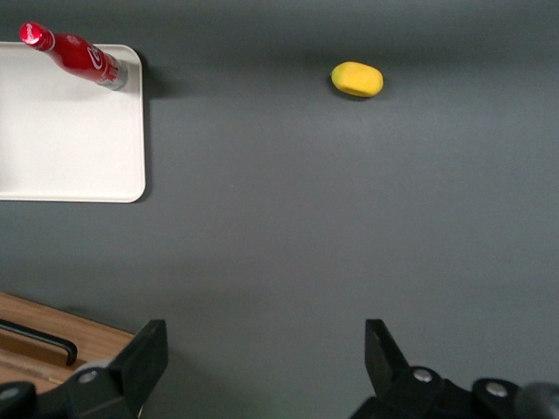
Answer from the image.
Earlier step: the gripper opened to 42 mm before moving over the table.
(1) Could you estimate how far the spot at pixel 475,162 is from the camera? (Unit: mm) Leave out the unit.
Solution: 601
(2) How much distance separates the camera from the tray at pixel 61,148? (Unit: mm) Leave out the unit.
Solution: 591
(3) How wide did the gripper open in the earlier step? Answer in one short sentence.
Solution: The gripper opened to 42 mm.
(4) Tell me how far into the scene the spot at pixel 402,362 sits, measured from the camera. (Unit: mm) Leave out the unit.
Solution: 104
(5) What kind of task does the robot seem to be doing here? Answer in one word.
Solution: Tidying
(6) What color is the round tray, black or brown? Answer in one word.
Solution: Rectangular
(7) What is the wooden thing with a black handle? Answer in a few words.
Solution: A wooden box or drawer
